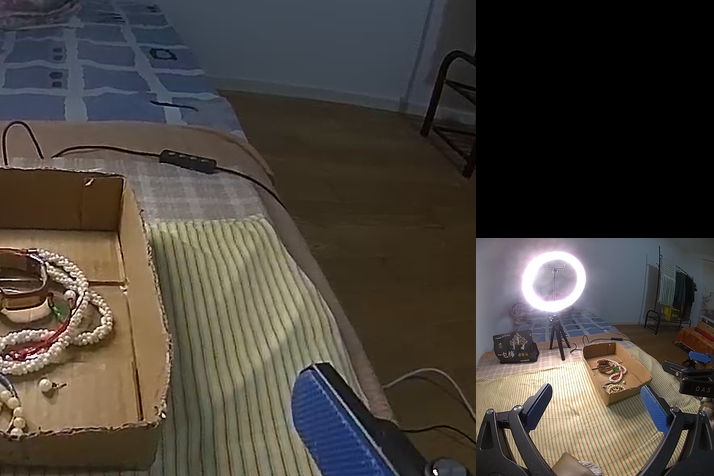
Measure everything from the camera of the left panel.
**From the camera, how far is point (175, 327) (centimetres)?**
It's about 38.8 centimetres away.

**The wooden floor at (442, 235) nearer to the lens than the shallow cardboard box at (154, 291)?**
no

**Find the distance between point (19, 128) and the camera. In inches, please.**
Depth: 23.9 inches.

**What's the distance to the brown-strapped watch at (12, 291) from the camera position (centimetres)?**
Roughly 37.0 centimetres.

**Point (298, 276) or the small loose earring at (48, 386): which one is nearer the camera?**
The small loose earring at (48, 386) is the nearer one.

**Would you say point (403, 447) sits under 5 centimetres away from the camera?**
no

